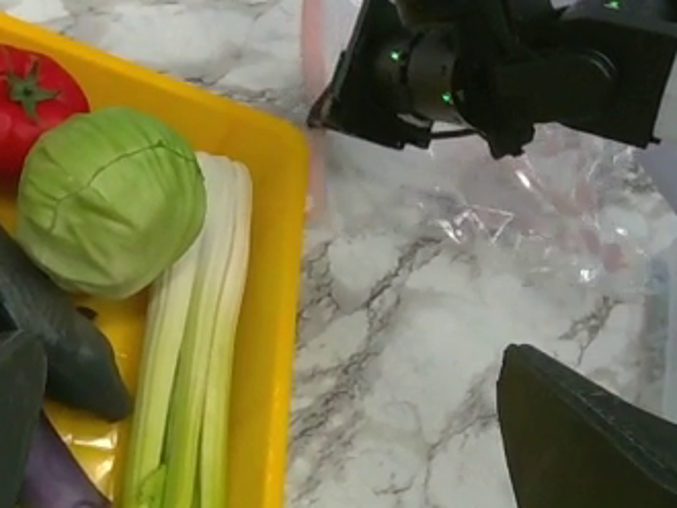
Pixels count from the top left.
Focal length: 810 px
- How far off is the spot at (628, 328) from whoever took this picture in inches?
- About 27.2 inches.
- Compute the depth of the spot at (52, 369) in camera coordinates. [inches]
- About 15.1 inches.
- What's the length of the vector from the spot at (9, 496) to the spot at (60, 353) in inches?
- About 10.5 inches.
